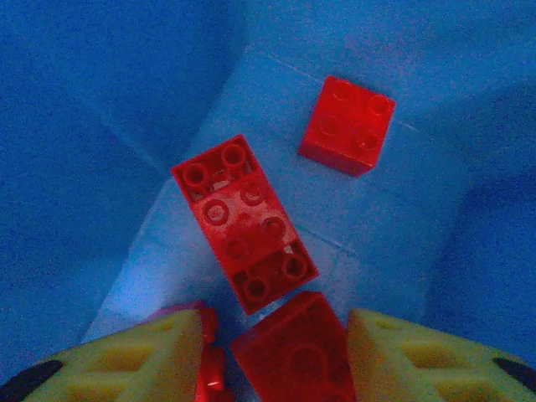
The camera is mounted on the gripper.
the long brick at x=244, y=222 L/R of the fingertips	left
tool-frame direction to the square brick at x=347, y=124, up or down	up
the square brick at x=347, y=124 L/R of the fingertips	right
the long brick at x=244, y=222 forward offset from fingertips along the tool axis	0.038 metres
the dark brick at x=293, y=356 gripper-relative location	right 0.006 metres / down 0.011 metres / back 0.001 metres
